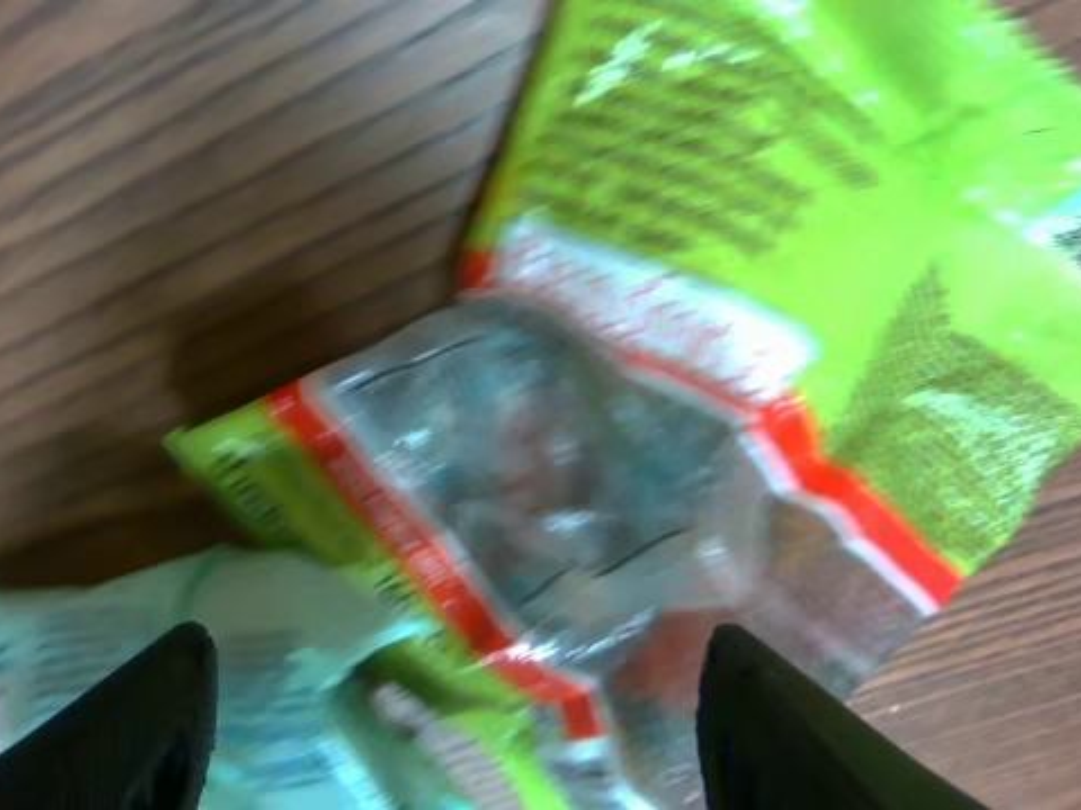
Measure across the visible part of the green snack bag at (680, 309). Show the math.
Actual size ≈ 11.5 cm
Endpoints: (511, 131), (951, 595)
Size in pixels = √((951 − 511)² + (595 − 131)²) = 639 px
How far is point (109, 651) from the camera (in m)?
0.123
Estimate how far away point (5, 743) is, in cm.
11.8
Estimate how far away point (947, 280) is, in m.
0.118
